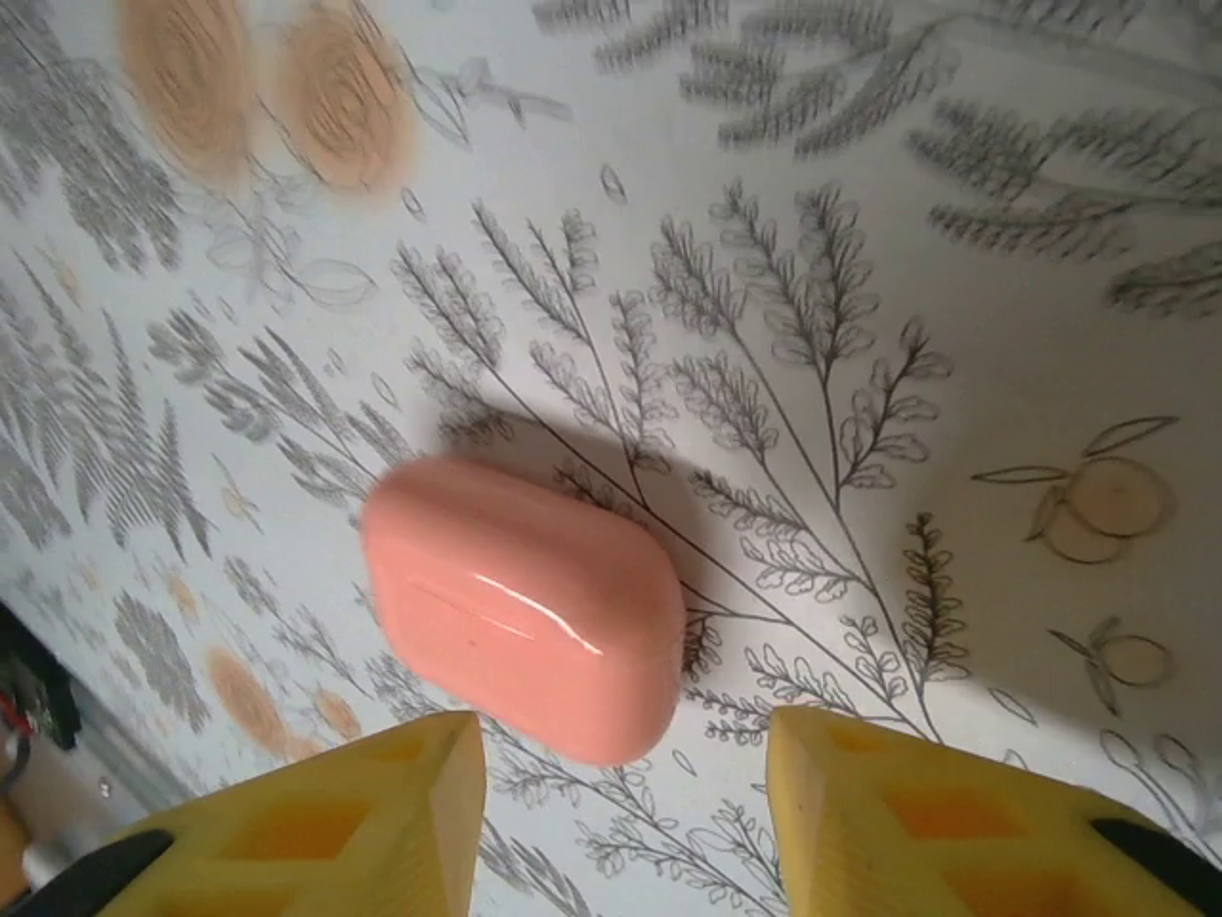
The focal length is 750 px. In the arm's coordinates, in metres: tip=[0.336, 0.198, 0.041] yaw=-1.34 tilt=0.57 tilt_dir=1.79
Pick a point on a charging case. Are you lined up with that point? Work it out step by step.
Charging case: at (526, 602)
Going straight down, the gripper lands at: (682, 673)
Gap right in the picture ~ -0.020 m
Gap up in the picture ~ 0.010 m
Picture right, in the arm's axes = (cos(yaw), sin(yaw)) = (cos(-1.34), sin(-1.34)) = (0.229, -0.973)
Picture up, in the arm's axes = (-sin(yaw), cos(yaw)) = (0.973, 0.229)
Move = gap right * picture right + gap up * picture up = -0.020 * (0.229, -0.973) + 0.010 * (0.973, 0.229) = (0.005, 0.022) m
Target = tip + move = (0.336, 0.198) + (0.005, 0.022) = (0.341, 0.220) m
Length of the move = sqrt(0.005**2 + 0.022**2) = 0.023 m
Lined up (within 0.02 m)? 0.023 >= 0.02, so no
